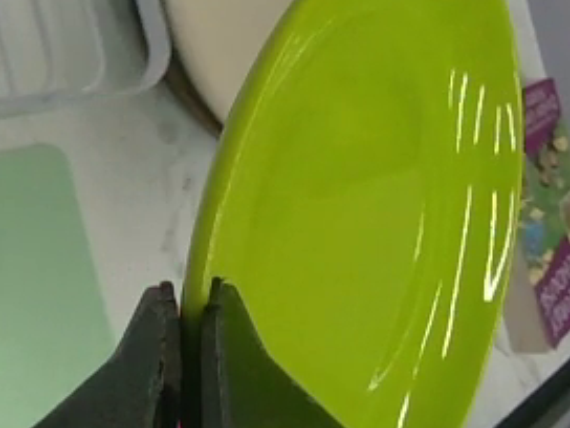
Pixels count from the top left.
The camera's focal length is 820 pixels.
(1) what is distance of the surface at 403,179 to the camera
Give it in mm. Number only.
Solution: 224
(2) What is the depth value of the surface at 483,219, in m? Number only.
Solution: 0.243
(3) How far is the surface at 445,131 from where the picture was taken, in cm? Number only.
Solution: 22.9
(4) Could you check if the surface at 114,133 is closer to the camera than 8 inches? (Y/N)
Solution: N
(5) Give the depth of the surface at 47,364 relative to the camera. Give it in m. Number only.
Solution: 0.380
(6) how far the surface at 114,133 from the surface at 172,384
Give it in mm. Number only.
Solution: 341
